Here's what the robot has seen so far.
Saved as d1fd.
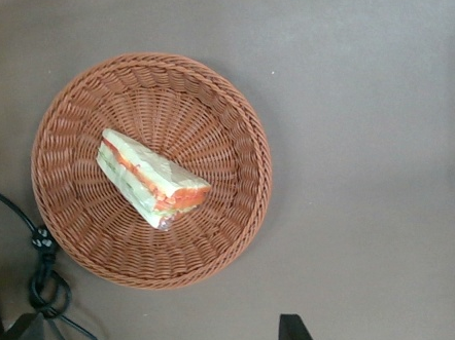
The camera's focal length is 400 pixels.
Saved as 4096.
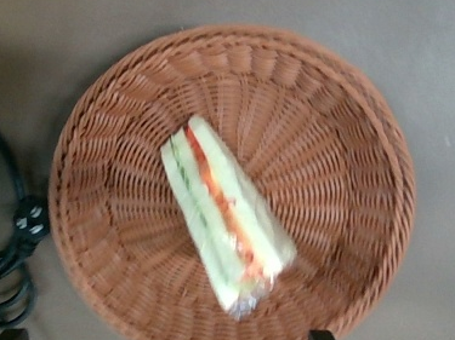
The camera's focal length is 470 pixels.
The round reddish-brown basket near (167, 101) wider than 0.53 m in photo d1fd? nope
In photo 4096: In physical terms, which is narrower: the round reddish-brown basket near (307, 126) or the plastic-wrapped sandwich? the plastic-wrapped sandwich
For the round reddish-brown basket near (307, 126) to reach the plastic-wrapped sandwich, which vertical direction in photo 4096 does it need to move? down
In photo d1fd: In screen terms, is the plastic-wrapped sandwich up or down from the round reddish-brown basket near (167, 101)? down
